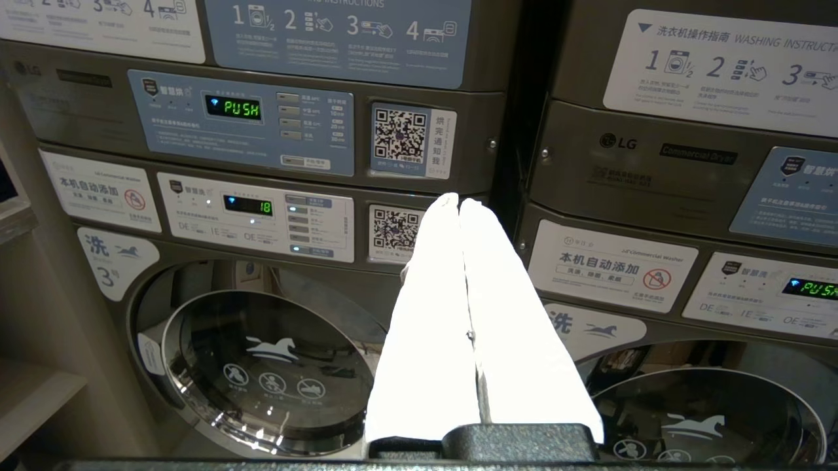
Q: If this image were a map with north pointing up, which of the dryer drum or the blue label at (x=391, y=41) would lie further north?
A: the blue label
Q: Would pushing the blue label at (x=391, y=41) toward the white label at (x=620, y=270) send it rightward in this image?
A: yes
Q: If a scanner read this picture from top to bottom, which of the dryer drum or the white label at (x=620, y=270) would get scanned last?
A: the dryer drum
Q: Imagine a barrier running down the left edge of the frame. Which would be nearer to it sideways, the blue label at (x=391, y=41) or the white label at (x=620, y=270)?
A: the blue label
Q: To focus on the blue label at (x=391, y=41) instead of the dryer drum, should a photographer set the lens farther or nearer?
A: nearer
